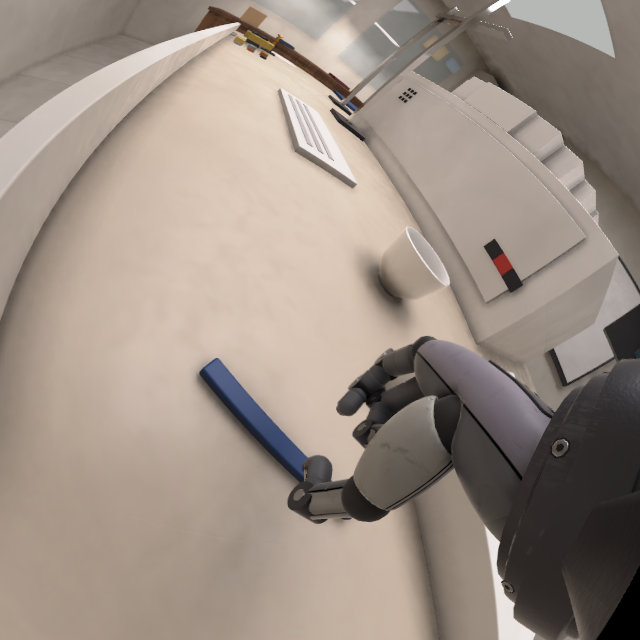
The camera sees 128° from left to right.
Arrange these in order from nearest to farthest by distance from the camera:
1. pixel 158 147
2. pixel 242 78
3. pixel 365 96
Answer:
pixel 158 147
pixel 242 78
pixel 365 96

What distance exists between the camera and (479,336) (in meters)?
0.640

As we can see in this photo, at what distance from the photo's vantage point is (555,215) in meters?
0.506

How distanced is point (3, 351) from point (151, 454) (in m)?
0.104

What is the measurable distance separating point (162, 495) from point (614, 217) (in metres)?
4.414

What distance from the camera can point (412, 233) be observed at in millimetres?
406

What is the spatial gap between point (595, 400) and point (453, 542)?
25.7 centimetres

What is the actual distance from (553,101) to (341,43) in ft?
9.877

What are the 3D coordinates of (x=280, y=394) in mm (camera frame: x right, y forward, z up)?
(-29, 204, -54)

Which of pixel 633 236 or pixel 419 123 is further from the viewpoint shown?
pixel 633 236

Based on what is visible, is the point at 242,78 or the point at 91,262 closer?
the point at 91,262

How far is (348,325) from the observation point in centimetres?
30.5

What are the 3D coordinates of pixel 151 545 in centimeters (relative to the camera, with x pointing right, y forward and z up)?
(-8.6, 9.6, -11.5)

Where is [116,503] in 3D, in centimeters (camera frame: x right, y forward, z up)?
(-10.2, 9.7, -9.2)

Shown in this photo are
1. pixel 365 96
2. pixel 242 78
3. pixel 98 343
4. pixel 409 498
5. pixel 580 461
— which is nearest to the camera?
pixel 580 461

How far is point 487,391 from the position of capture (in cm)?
6.5

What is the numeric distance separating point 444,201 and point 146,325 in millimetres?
868

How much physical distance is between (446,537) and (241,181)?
0.440m

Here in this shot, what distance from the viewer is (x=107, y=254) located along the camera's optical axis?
0.513ft

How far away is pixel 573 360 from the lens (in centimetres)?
232.1

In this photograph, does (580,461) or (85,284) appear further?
(85,284)

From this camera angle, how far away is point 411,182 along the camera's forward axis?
89.2cm

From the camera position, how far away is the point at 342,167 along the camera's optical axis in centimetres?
56.1
